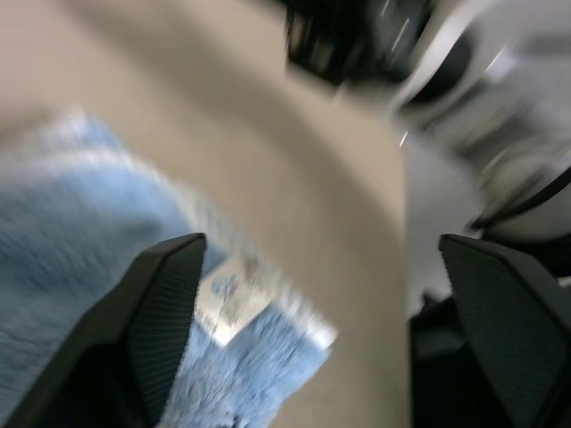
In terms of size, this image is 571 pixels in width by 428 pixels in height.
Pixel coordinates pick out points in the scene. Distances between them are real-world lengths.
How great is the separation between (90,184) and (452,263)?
0.14 m

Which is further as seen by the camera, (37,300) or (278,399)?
(278,399)

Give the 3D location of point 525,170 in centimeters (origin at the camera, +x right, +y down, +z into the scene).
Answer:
(14.5, -2.7, 21.0)

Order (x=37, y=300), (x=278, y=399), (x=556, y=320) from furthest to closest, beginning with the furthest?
1. (x=278, y=399)
2. (x=37, y=300)
3. (x=556, y=320)

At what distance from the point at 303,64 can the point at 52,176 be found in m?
0.11

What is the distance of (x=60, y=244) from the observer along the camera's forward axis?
0.408 ft

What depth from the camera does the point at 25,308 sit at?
108mm

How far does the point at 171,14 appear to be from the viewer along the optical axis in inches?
11.43

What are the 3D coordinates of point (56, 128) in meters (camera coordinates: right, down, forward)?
(-0.102, -0.039, 0.155)

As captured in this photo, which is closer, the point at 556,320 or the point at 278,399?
the point at 556,320

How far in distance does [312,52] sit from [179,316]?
0.362ft

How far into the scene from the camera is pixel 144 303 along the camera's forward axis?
0.06m

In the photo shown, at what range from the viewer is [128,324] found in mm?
60

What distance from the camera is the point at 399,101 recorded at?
0.16m

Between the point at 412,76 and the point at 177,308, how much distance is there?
0.415 feet

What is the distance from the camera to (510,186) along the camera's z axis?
217mm

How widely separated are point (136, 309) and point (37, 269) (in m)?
0.08

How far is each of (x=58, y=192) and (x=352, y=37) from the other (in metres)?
0.13

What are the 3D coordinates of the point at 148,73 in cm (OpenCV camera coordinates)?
(-9.2, -9.5, 23.3)

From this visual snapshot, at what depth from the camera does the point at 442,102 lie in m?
0.18

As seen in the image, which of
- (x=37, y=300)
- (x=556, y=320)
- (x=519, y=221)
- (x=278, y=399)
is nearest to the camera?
(x=556, y=320)

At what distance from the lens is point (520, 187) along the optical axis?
0.21 meters
